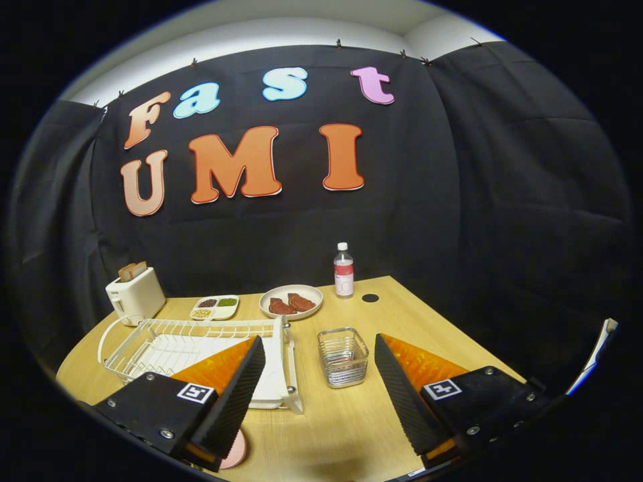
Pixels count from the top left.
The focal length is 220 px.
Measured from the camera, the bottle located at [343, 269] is 63 centimeters away.
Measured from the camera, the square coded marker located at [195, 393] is 6 centimeters away.
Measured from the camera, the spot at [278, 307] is 60 centimeters away.
